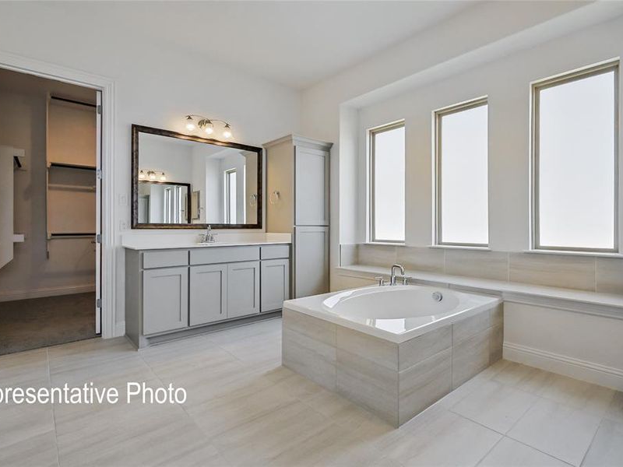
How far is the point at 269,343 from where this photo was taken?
3.01 metres

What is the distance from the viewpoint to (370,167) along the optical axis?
441 cm

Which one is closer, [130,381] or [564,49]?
[130,381]

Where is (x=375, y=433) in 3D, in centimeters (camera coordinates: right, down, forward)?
(32, 101, 171)

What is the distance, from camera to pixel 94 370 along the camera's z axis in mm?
2384

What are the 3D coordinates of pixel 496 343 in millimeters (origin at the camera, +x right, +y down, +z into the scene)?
(1424, 850, 2646)

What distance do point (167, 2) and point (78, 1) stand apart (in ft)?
2.48

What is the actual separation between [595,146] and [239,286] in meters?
3.30

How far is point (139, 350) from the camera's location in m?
2.79

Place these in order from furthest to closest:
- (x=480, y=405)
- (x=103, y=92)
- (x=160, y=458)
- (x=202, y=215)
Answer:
(x=202, y=215)
(x=103, y=92)
(x=480, y=405)
(x=160, y=458)

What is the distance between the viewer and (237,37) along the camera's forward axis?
11.1ft

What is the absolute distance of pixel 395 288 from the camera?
3.00 metres

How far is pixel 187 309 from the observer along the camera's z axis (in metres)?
3.08

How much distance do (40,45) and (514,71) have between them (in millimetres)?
4112

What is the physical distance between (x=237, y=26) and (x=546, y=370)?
3.90 m

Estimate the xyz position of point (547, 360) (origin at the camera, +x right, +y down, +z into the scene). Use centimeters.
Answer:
(171, 93, 250)

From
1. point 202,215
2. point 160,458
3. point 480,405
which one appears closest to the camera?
point 160,458

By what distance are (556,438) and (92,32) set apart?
4488mm

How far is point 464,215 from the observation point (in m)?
3.52

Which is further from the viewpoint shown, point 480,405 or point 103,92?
point 103,92

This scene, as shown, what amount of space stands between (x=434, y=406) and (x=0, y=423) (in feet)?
7.75

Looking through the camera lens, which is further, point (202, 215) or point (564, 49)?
point (202, 215)

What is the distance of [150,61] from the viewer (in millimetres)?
3362
